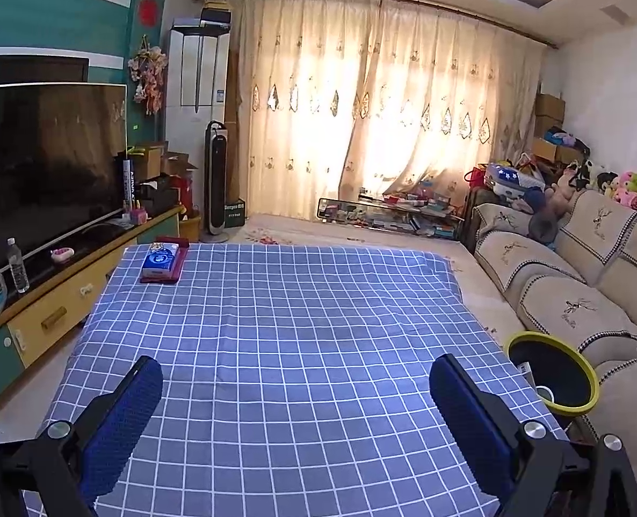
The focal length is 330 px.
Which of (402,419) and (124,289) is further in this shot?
(124,289)

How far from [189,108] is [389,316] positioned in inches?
99.07

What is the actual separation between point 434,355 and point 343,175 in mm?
2720

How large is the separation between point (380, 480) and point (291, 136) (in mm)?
2962

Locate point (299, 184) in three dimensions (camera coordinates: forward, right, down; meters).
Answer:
(3.039, -0.167, -0.694)

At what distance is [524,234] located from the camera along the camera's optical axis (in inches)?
82.05

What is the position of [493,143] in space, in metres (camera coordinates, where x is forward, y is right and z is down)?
(2.700, 1.671, -1.088)

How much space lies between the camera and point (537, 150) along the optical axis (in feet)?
7.705

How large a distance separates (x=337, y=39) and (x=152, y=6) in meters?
1.626

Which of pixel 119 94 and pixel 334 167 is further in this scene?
pixel 334 167

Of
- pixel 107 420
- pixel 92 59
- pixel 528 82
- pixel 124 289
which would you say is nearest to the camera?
pixel 107 420

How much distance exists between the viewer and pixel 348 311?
519mm

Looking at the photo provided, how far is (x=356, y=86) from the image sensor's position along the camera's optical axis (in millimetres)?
2680

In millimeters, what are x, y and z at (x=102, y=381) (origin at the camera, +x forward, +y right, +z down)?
(304, -247, 142)

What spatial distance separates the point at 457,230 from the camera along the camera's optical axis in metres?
2.700

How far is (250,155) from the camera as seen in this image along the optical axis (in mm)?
2968

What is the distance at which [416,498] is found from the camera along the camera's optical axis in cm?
23.3

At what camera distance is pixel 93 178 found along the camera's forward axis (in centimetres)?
158.8

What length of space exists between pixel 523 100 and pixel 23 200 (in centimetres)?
384.1

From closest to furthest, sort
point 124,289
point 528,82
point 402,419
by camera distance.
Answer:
point 402,419, point 124,289, point 528,82

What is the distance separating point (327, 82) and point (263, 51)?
0.662 meters

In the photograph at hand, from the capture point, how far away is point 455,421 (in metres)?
0.088

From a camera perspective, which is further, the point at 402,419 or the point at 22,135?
the point at 22,135
